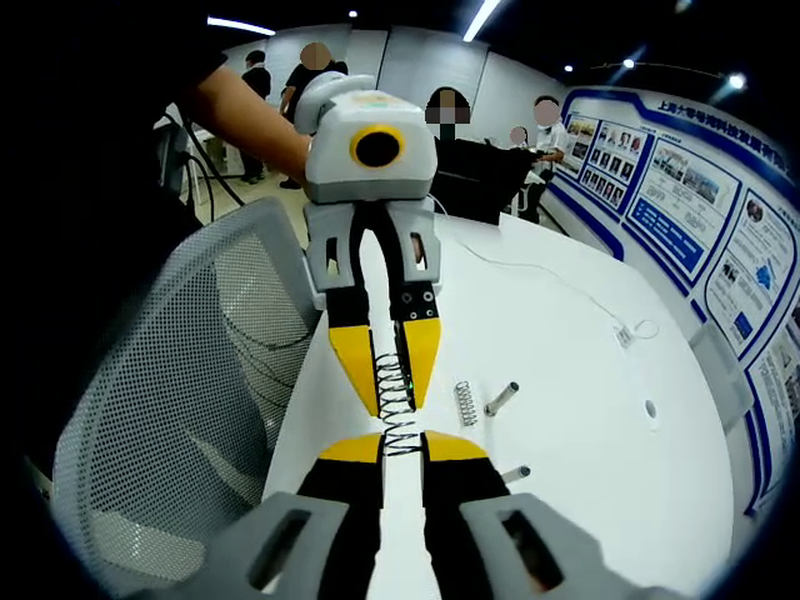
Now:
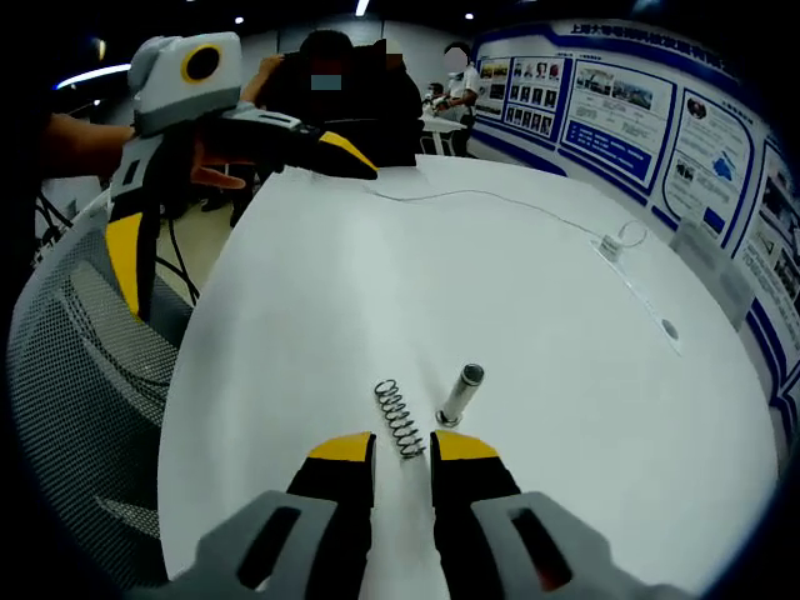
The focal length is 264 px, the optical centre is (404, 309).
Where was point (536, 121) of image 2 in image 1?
[609, 190]
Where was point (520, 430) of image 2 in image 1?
[524, 430]
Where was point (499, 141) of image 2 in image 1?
[571, 201]
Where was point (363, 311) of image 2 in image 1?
[452, 338]
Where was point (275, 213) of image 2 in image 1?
hidden
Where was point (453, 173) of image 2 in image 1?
[525, 240]
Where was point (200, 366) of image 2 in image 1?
hidden
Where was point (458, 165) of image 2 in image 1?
[531, 232]
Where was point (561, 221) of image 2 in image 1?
[596, 305]
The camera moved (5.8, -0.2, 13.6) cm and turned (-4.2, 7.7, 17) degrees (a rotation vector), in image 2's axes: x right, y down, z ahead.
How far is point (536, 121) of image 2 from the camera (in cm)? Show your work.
Match in image 1: (609, 190)
Lens distortion: too large to triangulate
Depth by eye ≈ 219.0 cm
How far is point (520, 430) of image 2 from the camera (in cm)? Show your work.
Match in image 1: (524, 430)
Lens distortion: too large to triangulate
Depth by eye ≈ 15.5 cm
